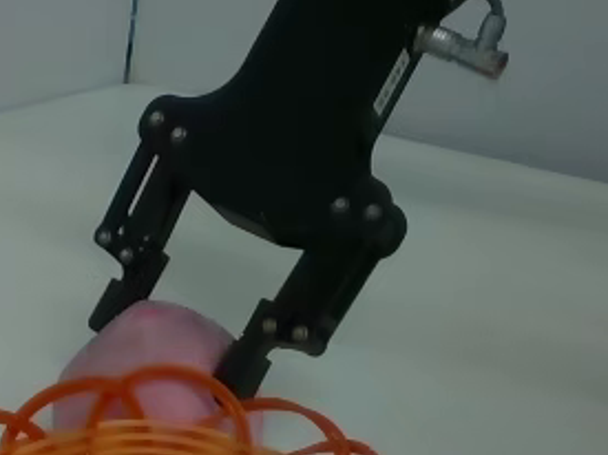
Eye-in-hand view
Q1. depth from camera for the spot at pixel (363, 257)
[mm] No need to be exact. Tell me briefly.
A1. Close to 357 mm.

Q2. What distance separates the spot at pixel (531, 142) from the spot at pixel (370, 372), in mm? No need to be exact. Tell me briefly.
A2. approx 366 mm

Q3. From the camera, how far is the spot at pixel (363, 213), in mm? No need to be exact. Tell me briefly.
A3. Somewhere near 352 mm.

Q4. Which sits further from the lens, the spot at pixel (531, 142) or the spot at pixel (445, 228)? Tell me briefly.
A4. That's the spot at pixel (531, 142).

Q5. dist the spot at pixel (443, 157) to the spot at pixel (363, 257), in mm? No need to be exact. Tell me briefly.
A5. I'd say 464 mm.

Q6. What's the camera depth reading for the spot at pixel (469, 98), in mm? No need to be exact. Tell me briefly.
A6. Depth: 824 mm.

